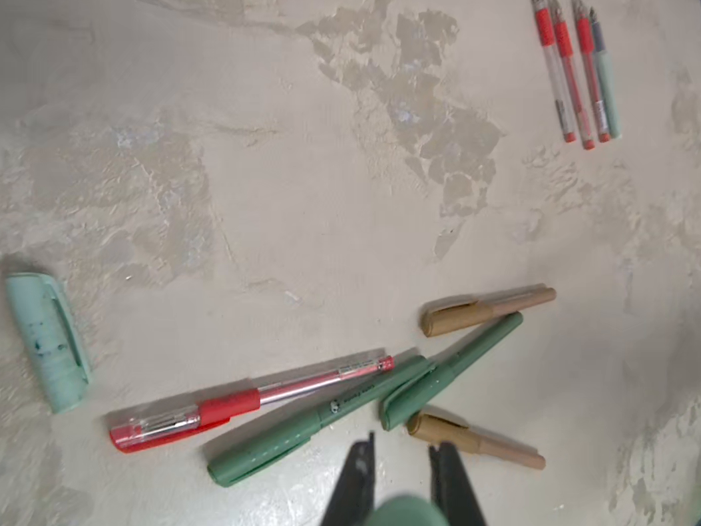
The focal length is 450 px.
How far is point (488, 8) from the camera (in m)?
0.372
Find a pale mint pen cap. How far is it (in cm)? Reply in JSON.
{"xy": [49, 342], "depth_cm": 18.8}
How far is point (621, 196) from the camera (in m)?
0.463
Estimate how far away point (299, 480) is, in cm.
25.2
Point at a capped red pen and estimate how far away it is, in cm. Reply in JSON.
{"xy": [248, 402], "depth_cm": 23.2}
